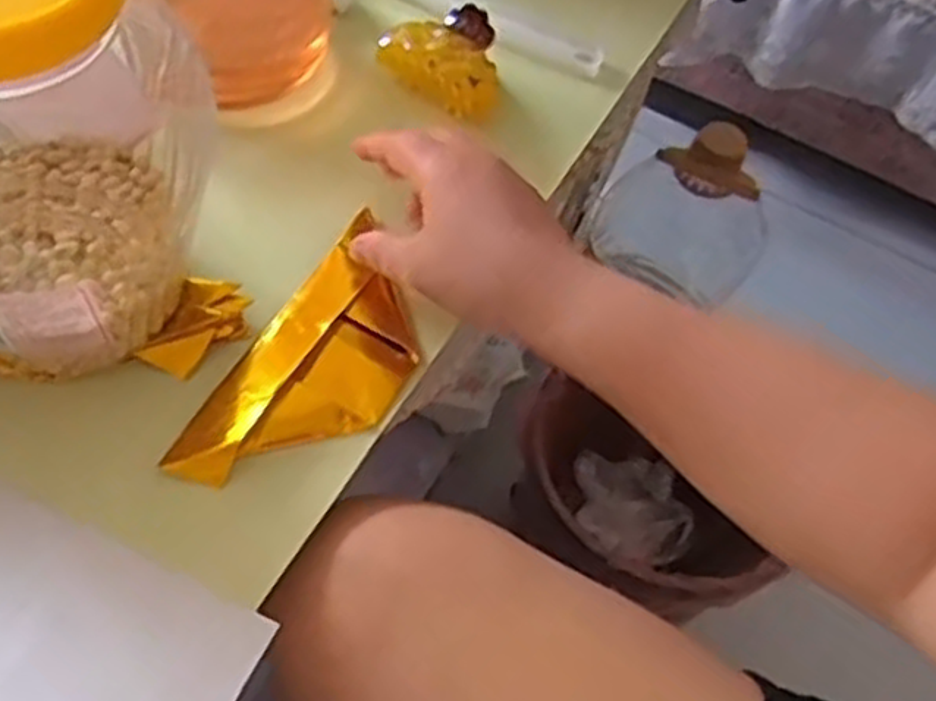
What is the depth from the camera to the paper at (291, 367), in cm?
48.2
